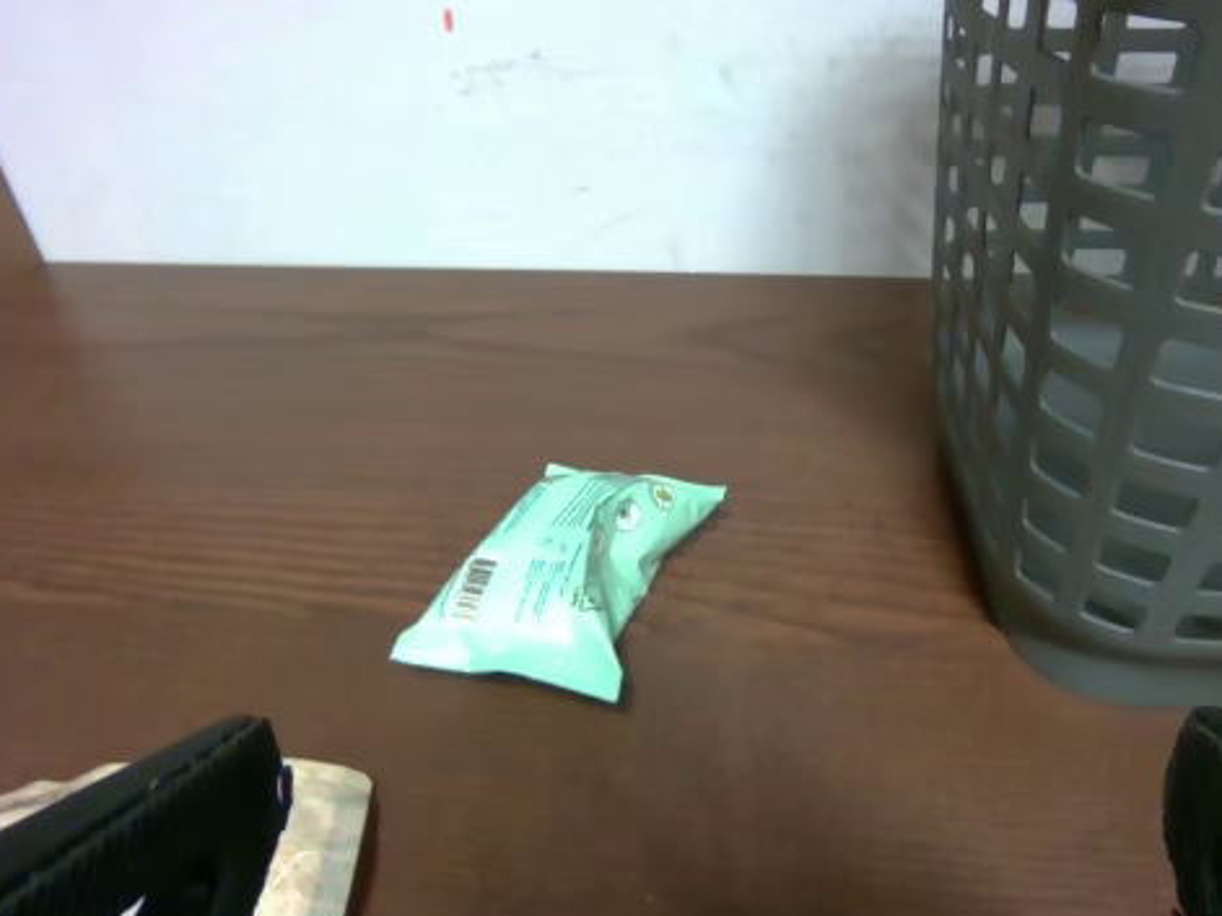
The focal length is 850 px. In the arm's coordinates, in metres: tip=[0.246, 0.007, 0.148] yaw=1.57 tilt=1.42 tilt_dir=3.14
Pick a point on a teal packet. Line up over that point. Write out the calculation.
Teal packet: at (530, 611)
Where the gripper would land: below the picture
Offset right in the picture ≈ -0.052 m
Offset up in the picture ≈ 0.153 m
Picture right, in the arm's axes = (cos(yaw), sin(yaw)) = (cos(1.57), sin(1.57)) = (0.001, 1.000)
Picture up, in the arm's axes = (-sin(yaw), cos(yaw)) = (-1.000, 0.001)
Move = offset right * picture right + offset up * picture up = -0.052 * (0.001, 1.000) + 0.153 * (-1.000, 0.001) = (-0.153, -0.052) m
New position = tip + move = (0.246, 0.007) + (-0.153, -0.052) = (0.093, -0.045) m
Length of the move = sqrt((-0.153)^2 + (-0.052)^2) = 0.162 m
Lined up to begin with (within 0.02 m)? 0.162 >= 0.02, so no
